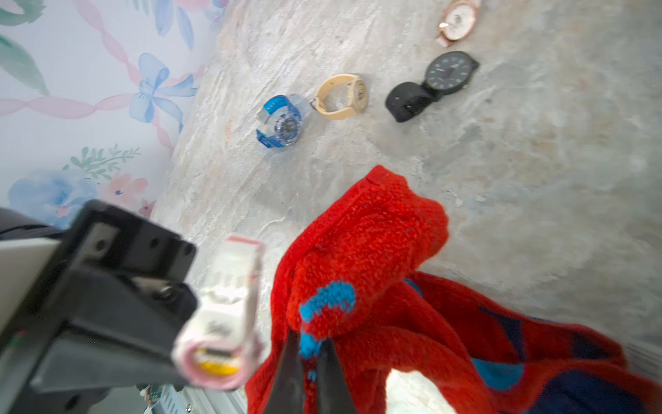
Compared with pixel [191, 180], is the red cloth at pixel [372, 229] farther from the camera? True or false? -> false
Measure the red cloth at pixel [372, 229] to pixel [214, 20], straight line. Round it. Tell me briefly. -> The distance is about 77 centimeters.
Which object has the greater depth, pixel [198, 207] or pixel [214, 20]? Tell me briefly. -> Pixel [214, 20] sits farther back.
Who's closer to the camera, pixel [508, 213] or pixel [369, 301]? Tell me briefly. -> pixel [369, 301]
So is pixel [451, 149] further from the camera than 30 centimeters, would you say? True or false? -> false
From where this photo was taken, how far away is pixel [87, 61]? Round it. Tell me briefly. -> The camera is 47 centimeters from pixel [87, 61].
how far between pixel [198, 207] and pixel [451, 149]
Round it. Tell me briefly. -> About 42 centimeters, straight-line.
